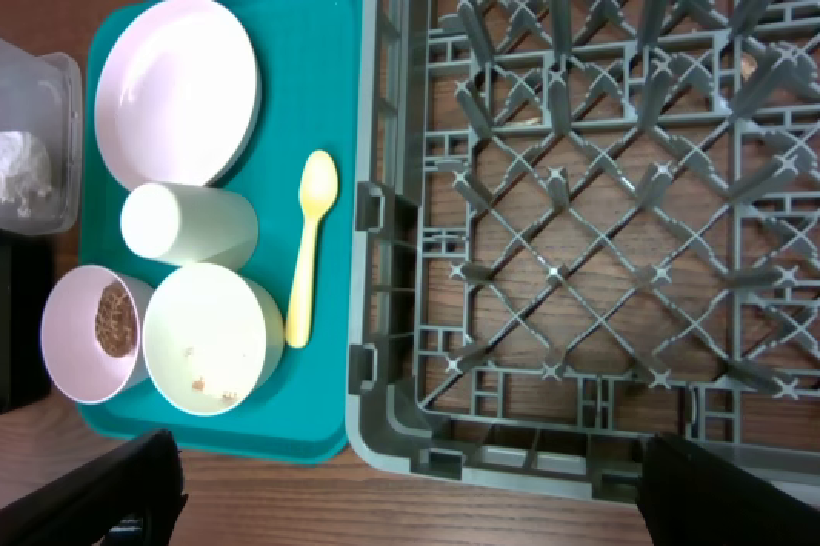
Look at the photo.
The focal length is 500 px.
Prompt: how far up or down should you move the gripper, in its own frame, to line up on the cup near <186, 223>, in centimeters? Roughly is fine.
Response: The up/down offset of the cup near <186, 223> from the tool axis, in the gripper's frame, is 5 centimeters down.

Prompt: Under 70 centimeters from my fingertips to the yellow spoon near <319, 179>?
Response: Yep

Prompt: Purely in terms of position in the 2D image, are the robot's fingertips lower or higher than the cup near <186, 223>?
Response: The robot's fingertips are lower in the 2D image.

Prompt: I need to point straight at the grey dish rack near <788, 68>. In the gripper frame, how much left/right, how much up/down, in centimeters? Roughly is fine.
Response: Aligning the claw with the grey dish rack near <788, 68> in the tool frame takes 18 centimeters to the right and 6 centimeters up.

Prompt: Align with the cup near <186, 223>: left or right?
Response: With the gripper as reference, the cup near <186, 223> sits to the left.

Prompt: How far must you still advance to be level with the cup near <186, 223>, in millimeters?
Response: The axial distance from the jaws to the cup near <186, 223> is 277 millimeters.

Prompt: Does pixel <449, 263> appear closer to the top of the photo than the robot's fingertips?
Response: Yep.

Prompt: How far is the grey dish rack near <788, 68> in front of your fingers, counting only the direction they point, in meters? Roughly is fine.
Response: To be level with the grey dish rack near <788, 68>, the gripper must still advance 0.19 meters.

